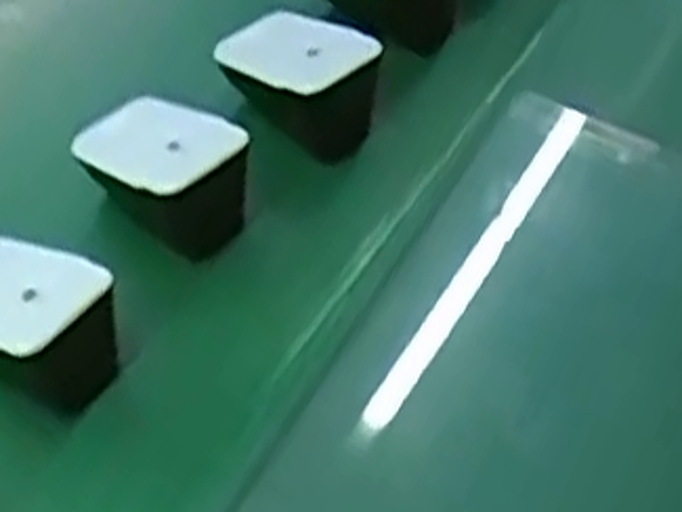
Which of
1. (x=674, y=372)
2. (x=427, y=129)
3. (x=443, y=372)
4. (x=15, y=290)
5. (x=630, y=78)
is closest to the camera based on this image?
(x=15, y=290)

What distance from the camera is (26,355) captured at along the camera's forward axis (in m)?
0.424

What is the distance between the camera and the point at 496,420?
0.697 m

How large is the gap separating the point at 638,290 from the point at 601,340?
0.158 feet

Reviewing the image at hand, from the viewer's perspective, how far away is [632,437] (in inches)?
26.25

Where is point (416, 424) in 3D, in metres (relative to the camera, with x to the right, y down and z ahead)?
(0.042, 0.093, 0.727)

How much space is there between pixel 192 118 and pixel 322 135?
6.1 centimetres

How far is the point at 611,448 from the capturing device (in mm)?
677

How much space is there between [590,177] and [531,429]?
7.65 inches

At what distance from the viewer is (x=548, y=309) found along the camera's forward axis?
0.629 metres

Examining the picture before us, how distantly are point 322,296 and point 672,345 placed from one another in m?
0.167

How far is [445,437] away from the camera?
721 mm

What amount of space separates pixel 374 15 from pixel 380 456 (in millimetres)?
290

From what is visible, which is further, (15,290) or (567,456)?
(567,456)

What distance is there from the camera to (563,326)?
0.632m

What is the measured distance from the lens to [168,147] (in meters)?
0.490

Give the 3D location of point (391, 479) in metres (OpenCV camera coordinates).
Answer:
(0.029, 0.128, 0.752)

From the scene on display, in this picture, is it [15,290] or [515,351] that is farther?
[515,351]

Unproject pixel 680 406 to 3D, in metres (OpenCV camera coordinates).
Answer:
(0.166, 0.073, 0.640)

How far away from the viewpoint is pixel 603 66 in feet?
2.742

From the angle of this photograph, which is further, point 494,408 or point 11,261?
point 494,408

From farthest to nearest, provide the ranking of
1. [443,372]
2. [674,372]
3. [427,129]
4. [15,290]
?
1. [443,372]
2. [674,372]
3. [427,129]
4. [15,290]

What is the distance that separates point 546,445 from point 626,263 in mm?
152
